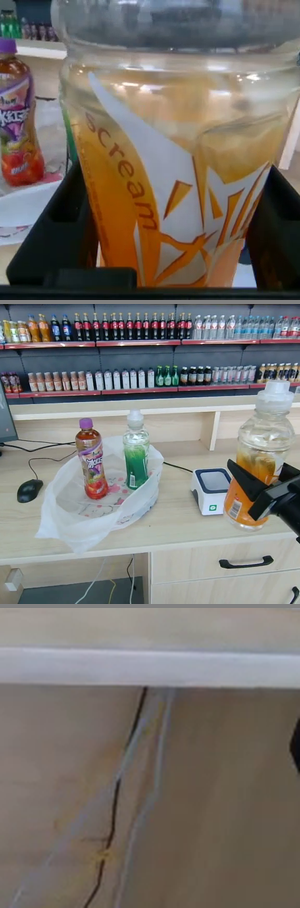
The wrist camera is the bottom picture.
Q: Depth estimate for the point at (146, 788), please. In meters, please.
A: 0.948 m.
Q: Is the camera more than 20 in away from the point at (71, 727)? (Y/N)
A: Y.
